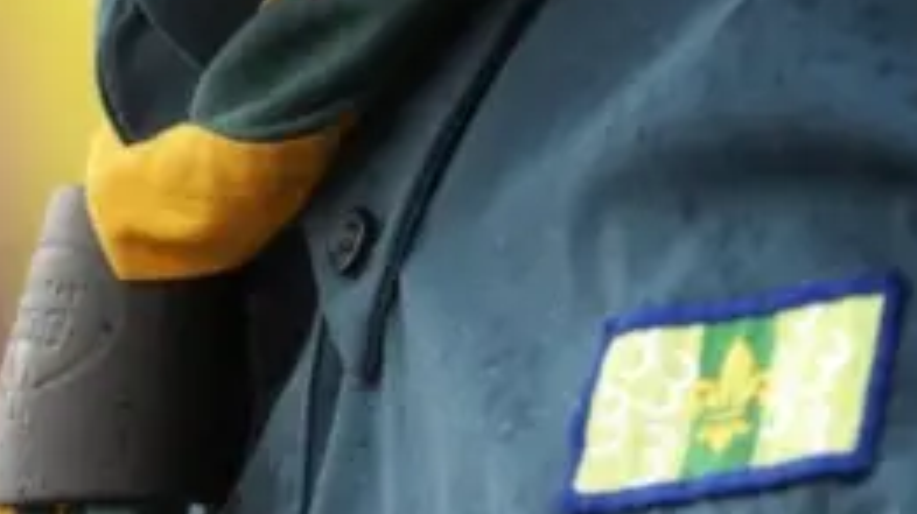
Q1. Give me the range from the camera to the embroidered badge @ 736,396.
A1. Approx. 0.639 m.

Q2. Quick one: depth of pixel 586,239?
A2. Approx. 0.657 m.

Q3. What's the camera depth reading for pixel 516,396?
A3. Approx. 0.661 m.

